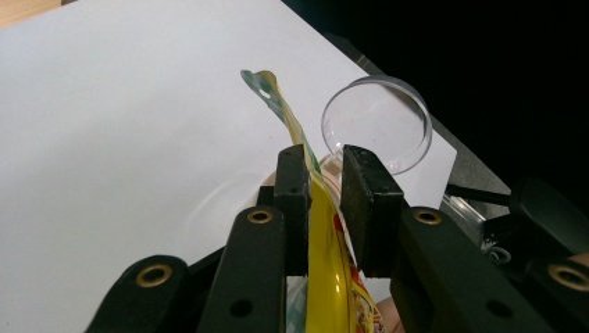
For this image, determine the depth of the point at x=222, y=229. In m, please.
0.295
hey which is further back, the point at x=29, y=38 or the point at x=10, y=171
point at x=29, y=38
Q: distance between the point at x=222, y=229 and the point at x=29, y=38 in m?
0.268
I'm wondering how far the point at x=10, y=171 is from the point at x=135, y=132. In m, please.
0.099
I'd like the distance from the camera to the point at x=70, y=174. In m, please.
0.261
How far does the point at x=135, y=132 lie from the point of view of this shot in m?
0.299
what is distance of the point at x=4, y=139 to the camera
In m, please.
0.252
